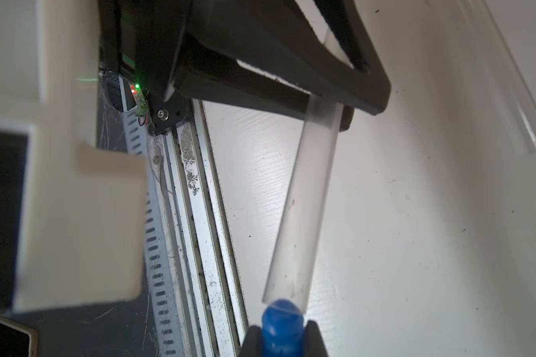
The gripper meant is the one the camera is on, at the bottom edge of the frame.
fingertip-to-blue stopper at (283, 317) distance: 16 mm
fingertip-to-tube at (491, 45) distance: 267 mm
